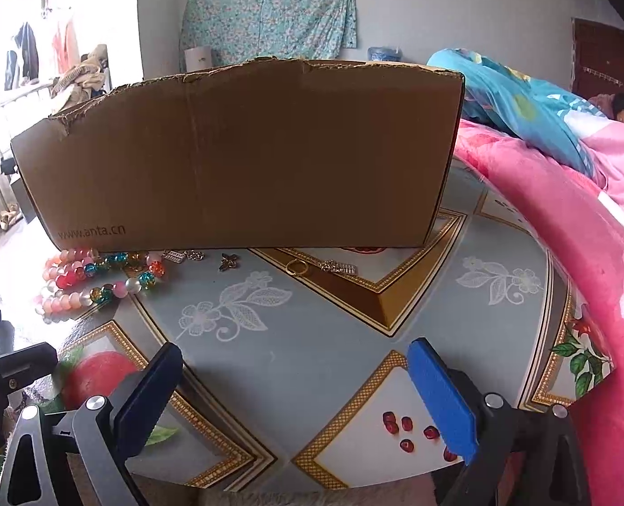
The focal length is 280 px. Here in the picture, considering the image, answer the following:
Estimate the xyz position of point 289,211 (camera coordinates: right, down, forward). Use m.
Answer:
(-0.013, -0.024, 0.157)

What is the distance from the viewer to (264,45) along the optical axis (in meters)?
1.628

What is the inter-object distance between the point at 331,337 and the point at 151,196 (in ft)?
0.425

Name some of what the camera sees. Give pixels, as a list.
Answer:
- gold ring (296, 267)

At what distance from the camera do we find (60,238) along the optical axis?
156mm

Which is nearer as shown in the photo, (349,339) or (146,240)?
(349,339)

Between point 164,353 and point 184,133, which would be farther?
point 184,133

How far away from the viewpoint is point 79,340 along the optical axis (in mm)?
110

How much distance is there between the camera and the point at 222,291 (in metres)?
0.147

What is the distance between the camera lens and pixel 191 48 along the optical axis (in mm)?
1580

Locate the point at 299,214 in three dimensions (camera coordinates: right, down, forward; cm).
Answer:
(-0.7, -2.2, 15.8)

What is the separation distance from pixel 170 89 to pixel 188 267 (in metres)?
0.106

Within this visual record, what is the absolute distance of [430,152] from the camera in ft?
0.434

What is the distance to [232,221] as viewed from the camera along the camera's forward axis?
16.0 centimetres

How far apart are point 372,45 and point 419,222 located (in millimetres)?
2158

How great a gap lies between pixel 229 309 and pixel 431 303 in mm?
109

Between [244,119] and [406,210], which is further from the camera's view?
[406,210]

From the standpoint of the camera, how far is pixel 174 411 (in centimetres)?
9.1
